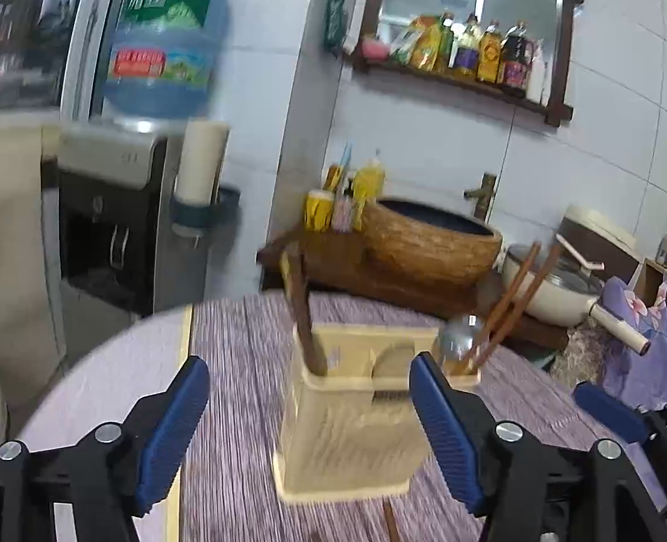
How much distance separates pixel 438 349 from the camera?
31.1cm

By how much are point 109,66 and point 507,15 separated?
118.1 centimetres

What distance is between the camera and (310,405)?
23.3cm

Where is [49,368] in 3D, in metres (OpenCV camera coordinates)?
(-0.807, 0.288, 0.800)

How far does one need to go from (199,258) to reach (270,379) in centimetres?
58.5

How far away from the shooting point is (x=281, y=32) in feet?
2.436

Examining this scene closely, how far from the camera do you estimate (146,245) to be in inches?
27.27

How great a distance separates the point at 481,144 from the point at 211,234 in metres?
0.875

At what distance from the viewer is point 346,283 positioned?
0.825m

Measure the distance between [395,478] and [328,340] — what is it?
153mm

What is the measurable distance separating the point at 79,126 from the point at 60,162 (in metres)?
0.098

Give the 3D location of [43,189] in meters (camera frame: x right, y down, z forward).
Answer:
(-0.690, -0.193, 0.668)

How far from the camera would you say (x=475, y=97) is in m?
1.036

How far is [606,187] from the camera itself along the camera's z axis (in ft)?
3.293

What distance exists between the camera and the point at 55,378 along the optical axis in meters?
0.823

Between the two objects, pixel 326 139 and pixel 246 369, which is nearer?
pixel 246 369

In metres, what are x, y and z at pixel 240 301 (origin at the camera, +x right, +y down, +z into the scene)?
(-0.154, 0.052, 0.601)

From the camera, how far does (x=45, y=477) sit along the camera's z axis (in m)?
0.057

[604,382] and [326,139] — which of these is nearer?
[604,382]

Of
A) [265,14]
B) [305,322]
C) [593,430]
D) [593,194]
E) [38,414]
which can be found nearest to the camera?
[305,322]

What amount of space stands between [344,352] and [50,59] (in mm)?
965

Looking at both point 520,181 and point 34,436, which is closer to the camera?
point 34,436

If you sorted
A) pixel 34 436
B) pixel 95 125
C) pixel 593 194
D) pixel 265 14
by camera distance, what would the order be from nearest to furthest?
pixel 34 436 → pixel 95 125 → pixel 265 14 → pixel 593 194
